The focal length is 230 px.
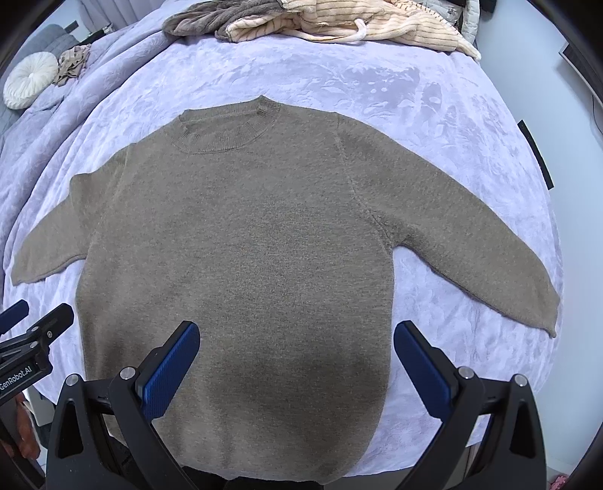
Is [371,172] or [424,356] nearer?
[424,356]

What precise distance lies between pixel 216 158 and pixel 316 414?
1.038 ft

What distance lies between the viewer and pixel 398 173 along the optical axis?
251 millimetres

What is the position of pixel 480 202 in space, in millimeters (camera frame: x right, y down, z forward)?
(247, -72, 232)

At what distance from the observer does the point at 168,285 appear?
22.6 cm

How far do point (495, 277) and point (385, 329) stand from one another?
165 mm

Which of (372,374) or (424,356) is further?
(372,374)

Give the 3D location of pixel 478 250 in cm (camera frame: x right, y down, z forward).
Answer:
(22.2, -0.8, 22.0)

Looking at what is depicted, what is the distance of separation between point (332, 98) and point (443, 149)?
6.99 inches

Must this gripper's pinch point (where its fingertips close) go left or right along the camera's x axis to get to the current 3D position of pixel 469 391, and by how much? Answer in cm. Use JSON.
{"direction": "right", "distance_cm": 5.8}

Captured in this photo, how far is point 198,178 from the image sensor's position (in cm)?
25.8

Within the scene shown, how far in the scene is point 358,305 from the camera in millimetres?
218

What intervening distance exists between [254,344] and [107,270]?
0.720 ft

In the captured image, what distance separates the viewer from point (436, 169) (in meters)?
0.248

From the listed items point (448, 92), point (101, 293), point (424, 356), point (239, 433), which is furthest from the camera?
point (448, 92)

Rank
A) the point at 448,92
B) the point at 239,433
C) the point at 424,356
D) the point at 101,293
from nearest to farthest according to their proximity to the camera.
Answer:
the point at 424,356
the point at 239,433
the point at 101,293
the point at 448,92

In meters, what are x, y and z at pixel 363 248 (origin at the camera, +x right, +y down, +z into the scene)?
(0.069, -0.009, 0.233)

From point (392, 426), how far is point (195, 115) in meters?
0.483

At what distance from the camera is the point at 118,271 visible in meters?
0.231

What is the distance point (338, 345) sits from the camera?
0.210 metres

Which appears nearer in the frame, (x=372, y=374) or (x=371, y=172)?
(x=372, y=374)

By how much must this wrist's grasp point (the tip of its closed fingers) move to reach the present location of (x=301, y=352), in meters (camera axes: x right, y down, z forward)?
(0.004, 0.056, 0.080)

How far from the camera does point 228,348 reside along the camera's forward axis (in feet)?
0.689

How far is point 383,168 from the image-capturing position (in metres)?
0.253

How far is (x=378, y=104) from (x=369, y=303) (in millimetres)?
286

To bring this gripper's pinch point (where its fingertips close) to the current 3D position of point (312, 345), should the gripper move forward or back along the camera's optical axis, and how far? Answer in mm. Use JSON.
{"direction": "forward", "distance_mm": 81}

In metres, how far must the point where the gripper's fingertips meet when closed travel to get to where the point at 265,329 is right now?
0.098
